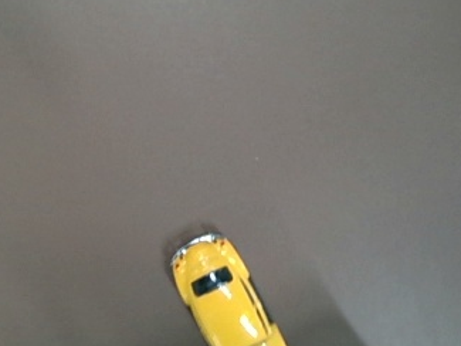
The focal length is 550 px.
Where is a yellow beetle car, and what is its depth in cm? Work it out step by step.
Pixel: (213, 281)
Edge pixels: (198, 326), (258, 296)
Apparent size = sqrt((258 - 198)^2 + (326 - 296)^2) = 67 px
Physical size: about 4.1 cm
Depth = focal length * physical size / apparent size = 550 * 4.1 / 67 = 33.7 cm
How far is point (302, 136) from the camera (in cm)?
35.8
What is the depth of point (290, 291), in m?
0.372
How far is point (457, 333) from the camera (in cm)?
37.6
